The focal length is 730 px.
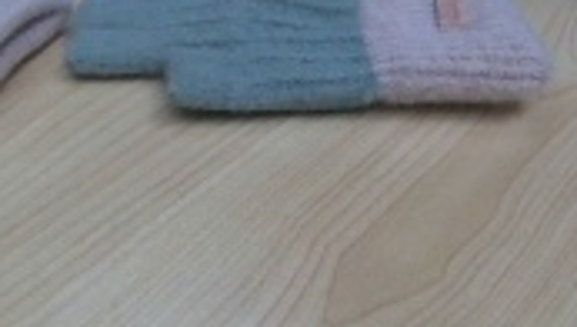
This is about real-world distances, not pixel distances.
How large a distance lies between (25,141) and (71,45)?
5.0 cm

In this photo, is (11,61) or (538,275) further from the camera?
(11,61)

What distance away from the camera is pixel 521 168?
0.222 metres

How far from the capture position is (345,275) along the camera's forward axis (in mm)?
178

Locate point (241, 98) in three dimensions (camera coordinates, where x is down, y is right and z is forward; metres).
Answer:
(-0.020, -0.015, 0.227)

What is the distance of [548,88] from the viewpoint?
0.261 meters

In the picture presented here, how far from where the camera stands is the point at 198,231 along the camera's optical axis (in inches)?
7.31

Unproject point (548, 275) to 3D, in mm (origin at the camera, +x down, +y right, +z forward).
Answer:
(28, 62, 186)

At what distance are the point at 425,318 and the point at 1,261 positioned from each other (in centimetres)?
10.2

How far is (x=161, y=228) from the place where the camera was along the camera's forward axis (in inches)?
7.29

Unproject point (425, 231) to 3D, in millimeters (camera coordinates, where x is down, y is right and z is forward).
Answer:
(18, 35, 195)

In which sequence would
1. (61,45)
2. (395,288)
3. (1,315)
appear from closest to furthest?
(1,315)
(395,288)
(61,45)

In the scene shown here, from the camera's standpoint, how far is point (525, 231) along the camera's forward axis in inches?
7.82

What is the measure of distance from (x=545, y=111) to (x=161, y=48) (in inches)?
4.91

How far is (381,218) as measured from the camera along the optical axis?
0.647 ft

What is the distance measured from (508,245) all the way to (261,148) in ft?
0.239

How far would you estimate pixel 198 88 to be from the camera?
0.741 ft

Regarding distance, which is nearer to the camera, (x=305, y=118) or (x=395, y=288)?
(x=395, y=288)

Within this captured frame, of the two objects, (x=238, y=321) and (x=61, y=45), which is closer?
(x=238, y=321)

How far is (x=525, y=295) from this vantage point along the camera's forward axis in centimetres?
17.9

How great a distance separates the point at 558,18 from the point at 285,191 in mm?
159

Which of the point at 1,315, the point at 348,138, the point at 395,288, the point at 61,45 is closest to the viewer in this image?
the point at 1,315

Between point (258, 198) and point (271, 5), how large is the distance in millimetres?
96
